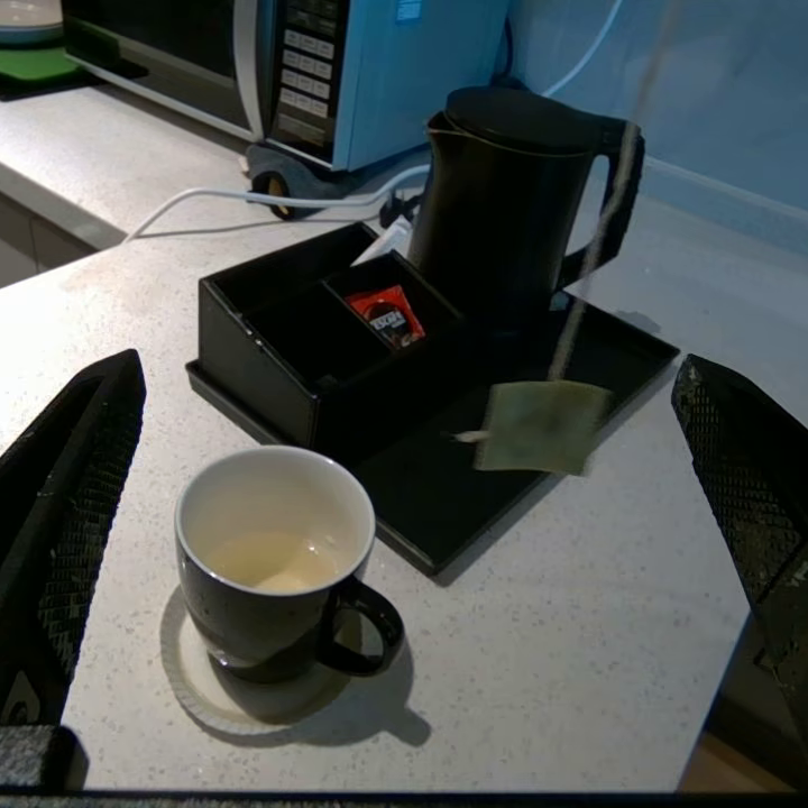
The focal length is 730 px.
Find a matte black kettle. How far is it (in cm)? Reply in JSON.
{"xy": [516, 144], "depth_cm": 48.9}
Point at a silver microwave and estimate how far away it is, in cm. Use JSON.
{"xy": [322, 76], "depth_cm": 74.1}
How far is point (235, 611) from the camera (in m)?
0.321
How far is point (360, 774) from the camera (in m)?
0.349
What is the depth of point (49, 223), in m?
0.810
